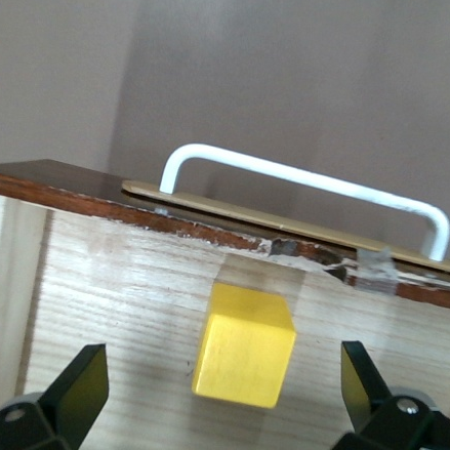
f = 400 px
Q1. From the wrist camera's view, which side of the handle @ (436, 244) faces away from the gripper: left or right?
A1. Right

Q2. Suppose this photo were printed on window glass so it reads correctly from indoors. Seen from outdoors, is the yellow block @ (249, 336) to the right or left of the handle @ (436, 244)?
A2. Right

Q3. Cropping away the lower part of the picture bit by bit, which of the yellow block @ (249, 336) or the handle @ (436, 244) is the last to remain?
A3. The handle

